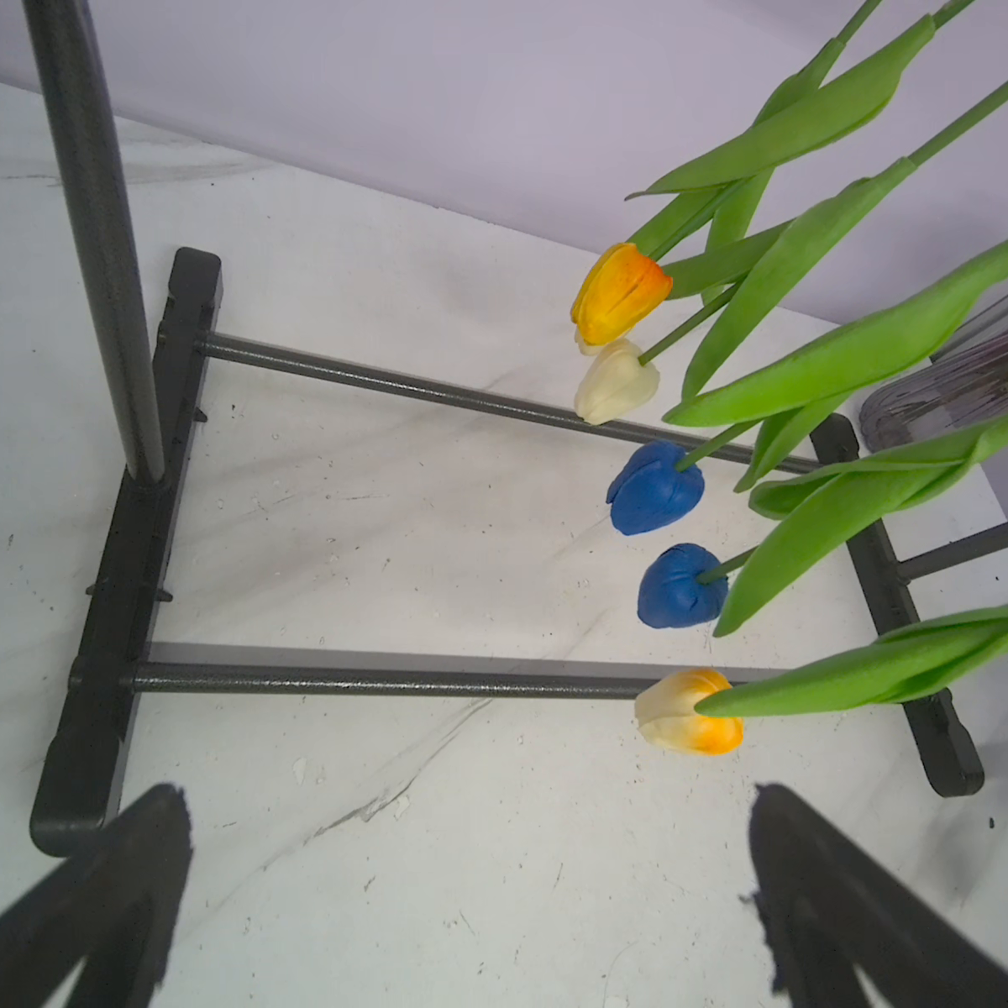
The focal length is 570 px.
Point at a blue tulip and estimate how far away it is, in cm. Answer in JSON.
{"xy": [664, 495], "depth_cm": 25.5}
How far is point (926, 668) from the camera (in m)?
0.180
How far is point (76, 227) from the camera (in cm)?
16.0
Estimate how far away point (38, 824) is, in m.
0.221
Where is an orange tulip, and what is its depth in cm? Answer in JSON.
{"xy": [625, 288], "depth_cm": 23.6}
